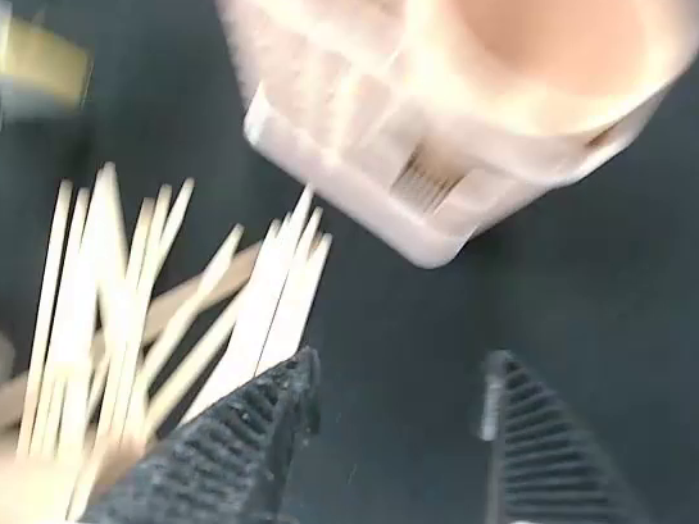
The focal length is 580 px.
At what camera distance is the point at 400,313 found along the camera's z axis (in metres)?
0.31

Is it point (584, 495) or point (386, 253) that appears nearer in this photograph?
point (584, 495)

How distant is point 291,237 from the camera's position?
0.31m

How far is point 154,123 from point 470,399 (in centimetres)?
22.3

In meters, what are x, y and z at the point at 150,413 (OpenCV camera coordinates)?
(-0.101, 0.077, 0.296)

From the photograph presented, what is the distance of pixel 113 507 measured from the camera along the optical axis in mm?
85

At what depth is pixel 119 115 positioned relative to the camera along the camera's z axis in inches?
12.24

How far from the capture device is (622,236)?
1.079ft

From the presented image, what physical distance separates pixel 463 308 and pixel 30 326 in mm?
224

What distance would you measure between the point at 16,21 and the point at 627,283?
360 millimetres

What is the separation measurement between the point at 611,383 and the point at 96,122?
30.9 centimetres

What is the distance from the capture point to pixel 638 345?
32.2 centimetres

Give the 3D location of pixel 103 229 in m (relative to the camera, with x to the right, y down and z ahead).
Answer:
(-0.128, -0.017, 0.304)

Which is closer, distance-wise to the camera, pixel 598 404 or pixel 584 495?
pixel 584 495

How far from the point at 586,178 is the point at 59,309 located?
293mm

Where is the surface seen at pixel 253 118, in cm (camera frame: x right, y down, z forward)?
(-5.1, -7.7, 31.4)

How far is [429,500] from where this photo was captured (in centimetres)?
30.2

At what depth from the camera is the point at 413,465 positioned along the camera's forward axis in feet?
1.00

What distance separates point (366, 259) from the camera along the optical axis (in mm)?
314

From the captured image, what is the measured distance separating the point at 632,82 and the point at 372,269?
0.18 meters
